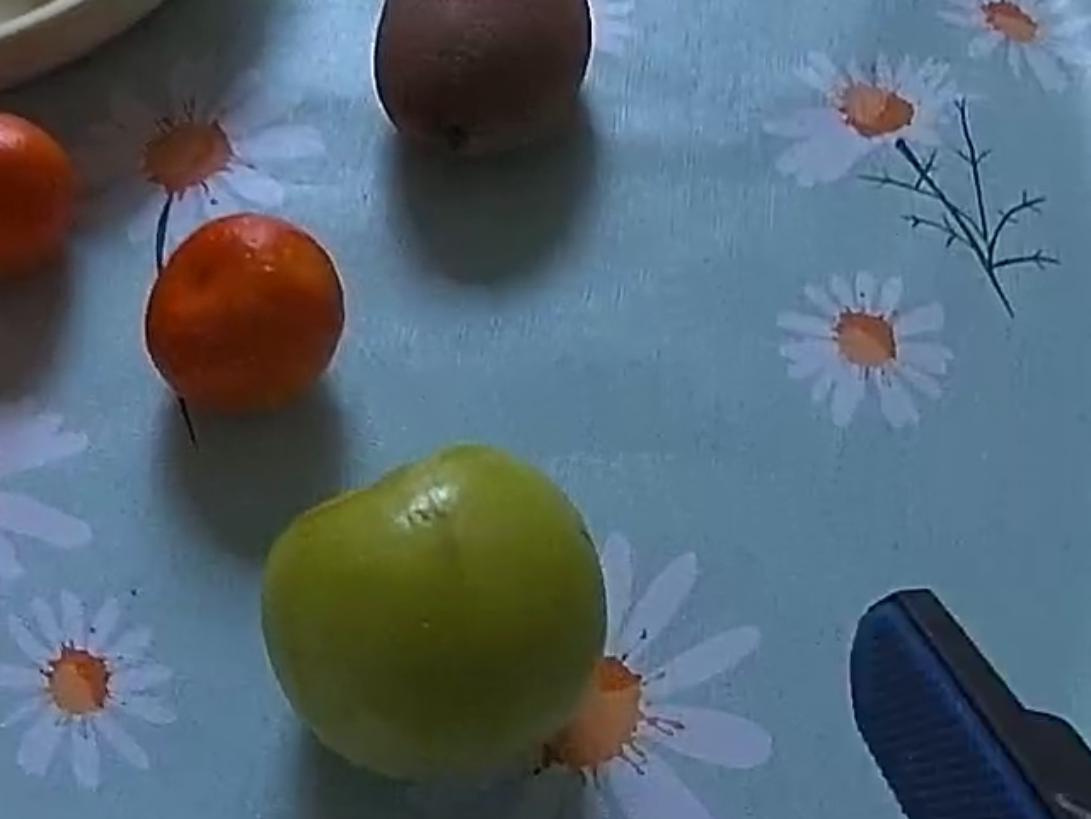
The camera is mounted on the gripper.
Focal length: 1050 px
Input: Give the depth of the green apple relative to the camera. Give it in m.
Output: 0.136 m.
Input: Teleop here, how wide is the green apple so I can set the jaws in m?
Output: 0.050 m.
